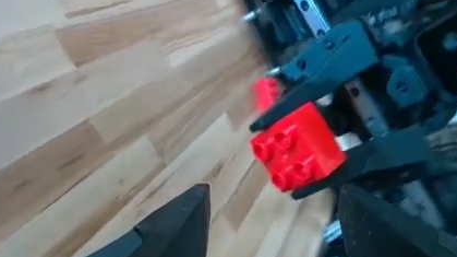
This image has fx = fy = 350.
The red block @ 298,152 lies ahead of the gripper tips, along the gripper axis, by 6.4 cm.
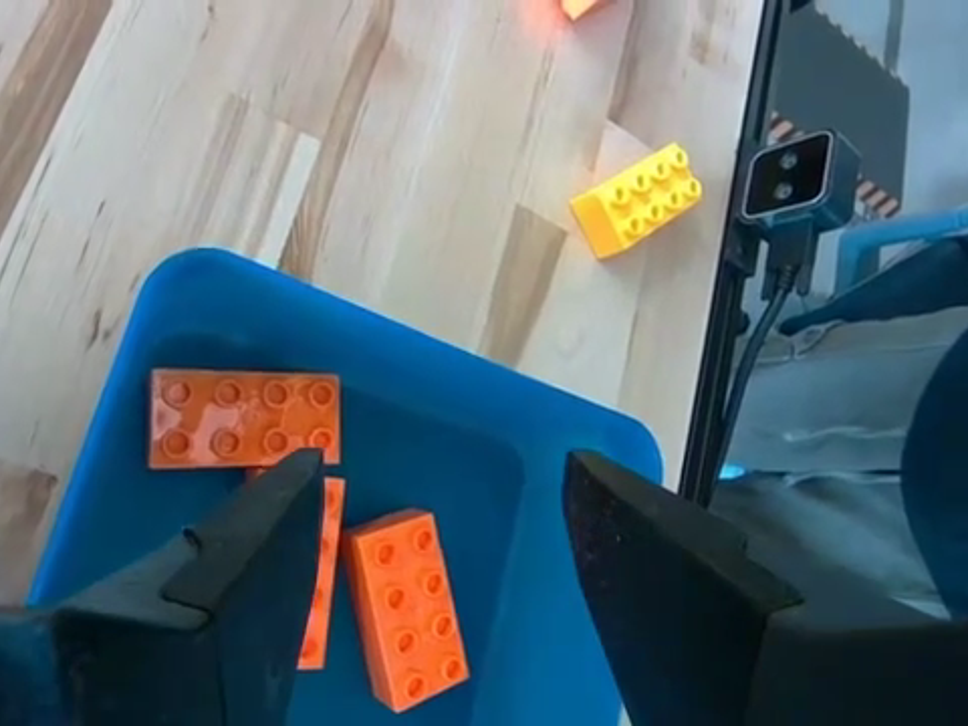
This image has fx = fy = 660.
The orange two-by-four brick @ 412,638 lies ahead of the gripper tips, along the gripper axis, by 8.9 cm.
